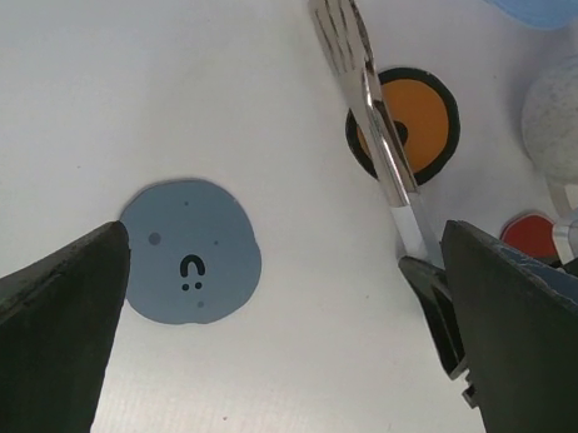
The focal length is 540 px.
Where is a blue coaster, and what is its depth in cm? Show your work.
Pixel: (194, 249)
Endpoints: (186, 181), (197, 323)
Span in the image = sqrt((197 - 186)^2 + (323 - 181)^2) = 142 px
Actual span ≈ 8.3 cm
Depth = focal length * actual span / span in the image = 540 * 8.3 / 142 = 31.6 cm
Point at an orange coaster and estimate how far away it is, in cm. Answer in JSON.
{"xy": [423, 108], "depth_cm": 37.9}
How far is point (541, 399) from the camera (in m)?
0.092
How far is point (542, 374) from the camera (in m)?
0.091
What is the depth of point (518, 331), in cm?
10.0
